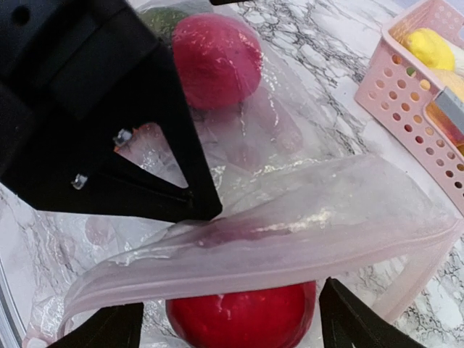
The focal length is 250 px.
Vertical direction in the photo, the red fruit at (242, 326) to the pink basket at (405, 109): up.
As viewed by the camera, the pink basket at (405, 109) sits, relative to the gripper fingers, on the right.
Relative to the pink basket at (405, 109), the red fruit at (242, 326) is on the left in the image.
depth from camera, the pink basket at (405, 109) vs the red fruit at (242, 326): farther
